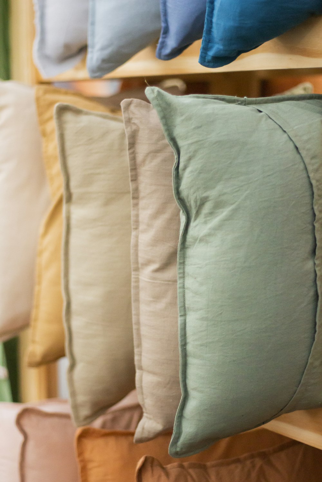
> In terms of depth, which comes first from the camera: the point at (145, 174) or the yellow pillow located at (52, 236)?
point at (145, 174)
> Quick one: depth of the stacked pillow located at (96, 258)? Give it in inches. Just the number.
36.9
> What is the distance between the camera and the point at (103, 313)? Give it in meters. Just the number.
0.931
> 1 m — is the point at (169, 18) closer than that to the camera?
yes
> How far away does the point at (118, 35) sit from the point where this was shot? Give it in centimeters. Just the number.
90.6
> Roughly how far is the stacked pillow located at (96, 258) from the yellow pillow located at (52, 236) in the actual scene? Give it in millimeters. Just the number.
147
